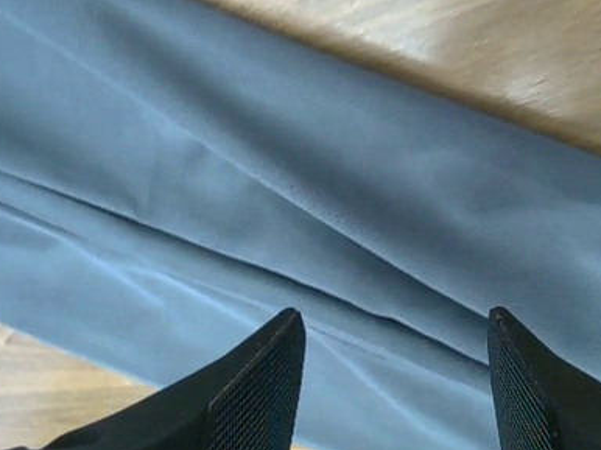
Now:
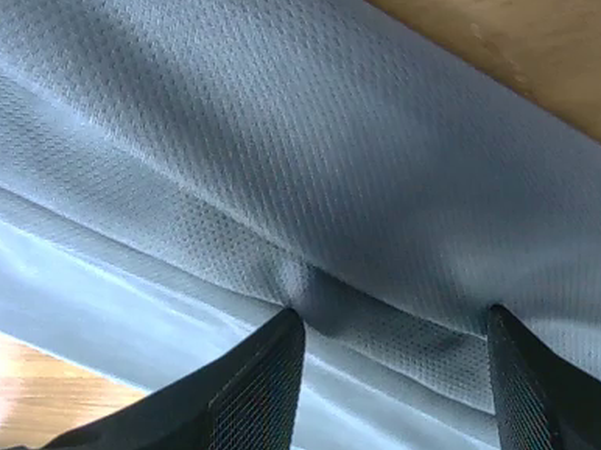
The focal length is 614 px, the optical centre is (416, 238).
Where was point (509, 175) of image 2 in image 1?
[528, 168]
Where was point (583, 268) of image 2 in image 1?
[576, 244]
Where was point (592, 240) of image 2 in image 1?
[582, 220]
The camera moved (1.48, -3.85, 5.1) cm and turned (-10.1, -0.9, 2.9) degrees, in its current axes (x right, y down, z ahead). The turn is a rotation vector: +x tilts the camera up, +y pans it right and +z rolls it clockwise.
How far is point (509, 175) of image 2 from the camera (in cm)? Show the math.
Same point in image 1: (528, 168)
Lens distortion: small
Without the rotation = (528, 168) rotated by (10.1, 0.9, -2.9) degrees = (536, 48)
Disparity in y = 48 - 175 = -127 px
Pixels from centre = 48 - 238 = -190 px
Depth = (focal length × move down - pixels from centre × move ahead) / disparity = (614 × (-3.85) - (-190) × 5.1) / (-127) = (-2363.9 - (-969)) / (-127) = -1394.9 / (-127) = 11.0 cm
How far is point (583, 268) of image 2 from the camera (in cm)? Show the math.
Same point in image 1: (576, 244)
Lens distortion: small
Without the rotation = (576, 244) rotated by (10.1, 0.9, -2.9) degrees = (586, 126)
Disparity in y = 126 - 268 = -142 px
Pixels from centre = 126 - 238 = -112 px
Depth = (focal length × move down - pixels from centre × move ahead) / disparity = (614 × (-3.85) - (-112) × 5.1) / (-142) = (-2363.9 - (-571.2)) / (-142) = -1792.7 / (-142) = 12.6 cm
